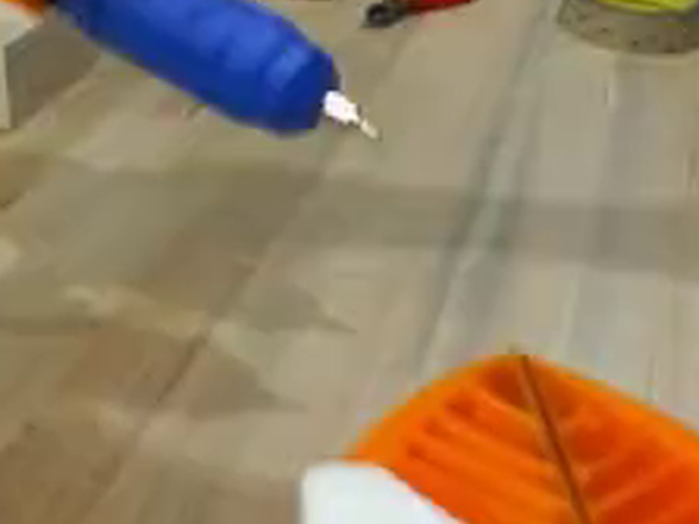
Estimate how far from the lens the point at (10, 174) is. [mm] Estimated at 601 millimetres.
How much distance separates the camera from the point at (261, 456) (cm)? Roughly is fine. The depth is 42 centimetres.
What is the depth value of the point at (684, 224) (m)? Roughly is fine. The depth is 0.61 metres.
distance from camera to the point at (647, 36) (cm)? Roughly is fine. Maybe 81 centimetres.
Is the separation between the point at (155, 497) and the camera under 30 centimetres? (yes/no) no
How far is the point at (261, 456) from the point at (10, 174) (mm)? About 261 millimetres, straight-line.
